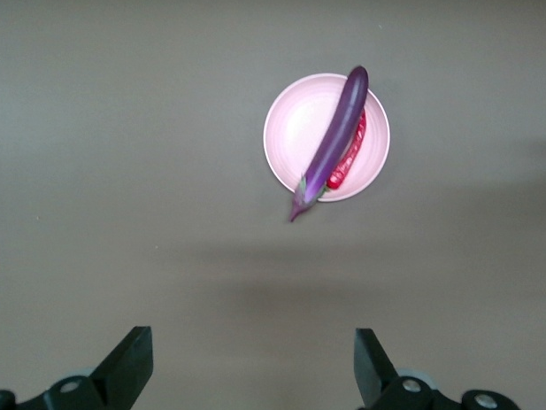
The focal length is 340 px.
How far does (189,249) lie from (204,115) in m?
0.228

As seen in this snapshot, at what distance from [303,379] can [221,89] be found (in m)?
0.514

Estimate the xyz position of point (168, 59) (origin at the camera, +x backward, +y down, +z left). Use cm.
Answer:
(-56.6, -24.0, 17.3)

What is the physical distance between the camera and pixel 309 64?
1.803ft

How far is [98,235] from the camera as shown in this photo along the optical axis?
60.4 centimetres

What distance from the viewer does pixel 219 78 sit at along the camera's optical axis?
1.846ft

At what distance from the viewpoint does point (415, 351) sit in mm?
577

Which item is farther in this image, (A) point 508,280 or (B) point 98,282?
(B) point 98,282

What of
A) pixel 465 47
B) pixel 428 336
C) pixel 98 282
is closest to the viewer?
pixel 465 47

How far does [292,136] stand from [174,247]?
276mm

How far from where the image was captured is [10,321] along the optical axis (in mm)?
632

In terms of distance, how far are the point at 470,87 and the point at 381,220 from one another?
25.1cm

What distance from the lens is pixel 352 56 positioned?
1.783 feet

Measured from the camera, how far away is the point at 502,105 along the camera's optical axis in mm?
532

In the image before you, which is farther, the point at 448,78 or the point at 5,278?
the point at 5,278

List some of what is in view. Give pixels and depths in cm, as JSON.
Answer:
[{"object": "eggplant", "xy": [332, 143], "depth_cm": 49.8}]

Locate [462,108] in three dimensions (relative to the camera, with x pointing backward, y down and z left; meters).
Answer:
(-0.537, -0.153, -0.300)

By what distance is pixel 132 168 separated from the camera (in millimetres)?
588
